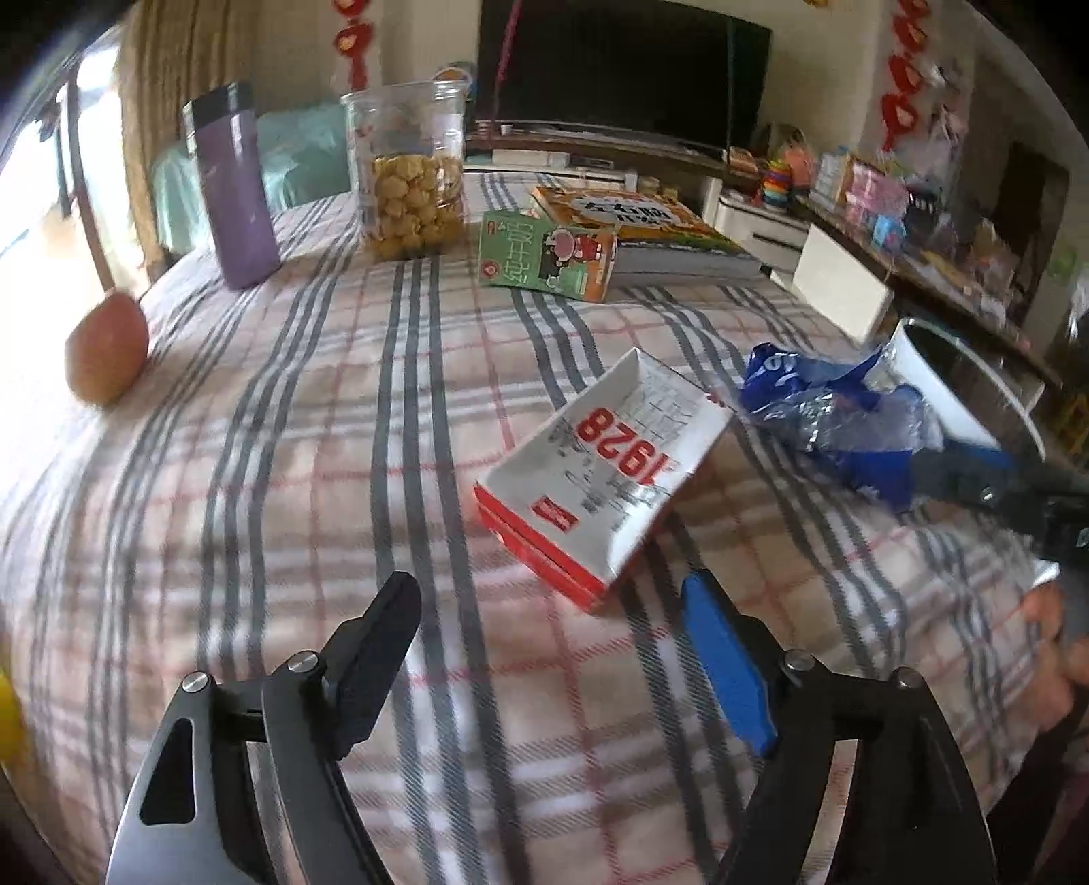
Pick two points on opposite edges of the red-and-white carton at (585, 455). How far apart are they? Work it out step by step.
True span ≈ 4.3 cm
Edges: (544, 425), (662, 512)
Span in the image = √((662 − 544)² + (512 − 425)²) = 147 px
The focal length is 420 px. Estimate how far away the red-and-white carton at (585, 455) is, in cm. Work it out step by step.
Depth = focal length × true span ÷ span in the image = 420 × 4.3 ÷ 147 = 12.3 cm
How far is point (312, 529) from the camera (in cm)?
13.2
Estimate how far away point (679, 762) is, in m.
0.093
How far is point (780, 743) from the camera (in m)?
0.051
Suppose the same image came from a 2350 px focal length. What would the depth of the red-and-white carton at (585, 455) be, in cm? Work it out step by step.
Depth = focal length × true span ÷ span in the image = 2350 × 4.3 ÷ 147 = 68.7 cm
